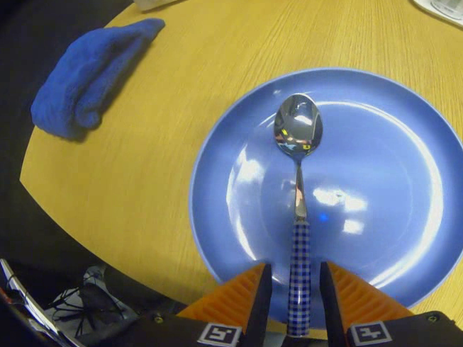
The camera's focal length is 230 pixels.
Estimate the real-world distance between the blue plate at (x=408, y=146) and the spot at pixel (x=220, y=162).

The distance is about 14.3 centimeters.

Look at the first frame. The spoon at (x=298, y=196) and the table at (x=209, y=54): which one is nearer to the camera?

The spoon is nearer.

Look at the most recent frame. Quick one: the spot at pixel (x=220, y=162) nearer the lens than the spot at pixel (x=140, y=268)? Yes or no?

yes

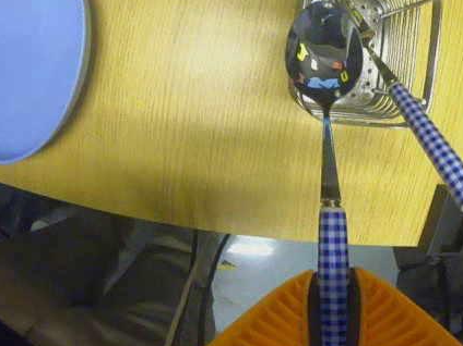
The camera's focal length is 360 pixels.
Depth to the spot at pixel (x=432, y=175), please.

The depth is 29.0 centimeters.

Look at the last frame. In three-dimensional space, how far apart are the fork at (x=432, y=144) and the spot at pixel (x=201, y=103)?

Just about 19.0 centimeters.

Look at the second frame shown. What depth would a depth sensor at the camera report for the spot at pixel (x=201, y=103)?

Maybe 28.8 centimeters.

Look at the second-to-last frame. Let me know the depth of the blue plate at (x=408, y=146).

Looks like 13.8 centimeters.

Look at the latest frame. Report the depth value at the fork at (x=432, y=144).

Somewhere near 15.0 centimeters.

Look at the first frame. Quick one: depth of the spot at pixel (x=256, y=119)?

Roughly 16.8 centimeters from the viewpoint.

